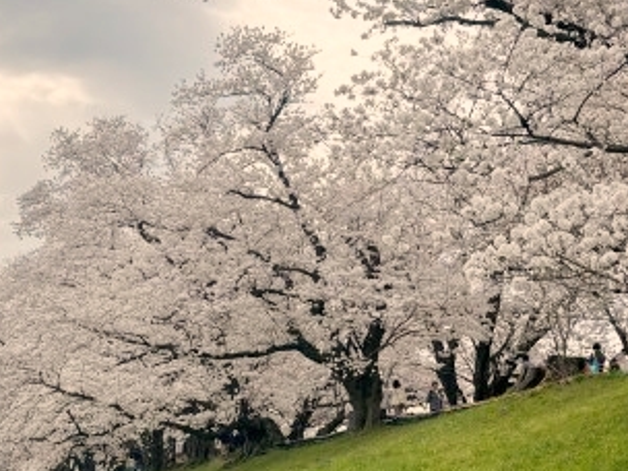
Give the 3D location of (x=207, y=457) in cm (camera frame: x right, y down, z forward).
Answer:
(-497, 1035, 4675)

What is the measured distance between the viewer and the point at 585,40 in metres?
17.7

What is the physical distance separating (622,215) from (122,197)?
92.3 feet

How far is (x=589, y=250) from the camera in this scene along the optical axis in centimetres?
1638

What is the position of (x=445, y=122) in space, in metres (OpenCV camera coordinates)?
(2.46, -2.11, 18.93)

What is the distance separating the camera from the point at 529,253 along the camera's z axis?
649 inches

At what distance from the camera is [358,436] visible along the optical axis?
114ft

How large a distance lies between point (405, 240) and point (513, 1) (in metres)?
17.8

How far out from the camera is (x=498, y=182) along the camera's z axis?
18559 mm

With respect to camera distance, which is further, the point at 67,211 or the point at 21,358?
the point at 67,211

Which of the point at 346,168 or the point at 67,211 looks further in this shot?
the point at 67,211

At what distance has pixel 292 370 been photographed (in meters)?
41.5

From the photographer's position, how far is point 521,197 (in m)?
19.9

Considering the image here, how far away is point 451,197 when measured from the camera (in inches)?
947

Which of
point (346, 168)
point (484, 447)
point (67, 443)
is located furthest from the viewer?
point (67, 443)

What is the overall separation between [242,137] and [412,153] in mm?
17004

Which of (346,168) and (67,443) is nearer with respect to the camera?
(346,168)

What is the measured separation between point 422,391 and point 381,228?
1616cm

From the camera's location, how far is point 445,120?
1891cm

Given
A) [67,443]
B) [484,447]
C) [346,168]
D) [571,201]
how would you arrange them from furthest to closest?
1. [67,443]
2. [346,168]
3. [484,447]
4. [571,201]

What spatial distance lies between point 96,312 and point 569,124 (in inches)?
942

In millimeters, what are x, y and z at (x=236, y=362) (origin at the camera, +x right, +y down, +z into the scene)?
(-2966, 4854, 38321)

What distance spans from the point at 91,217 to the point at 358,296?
1519 centimetres
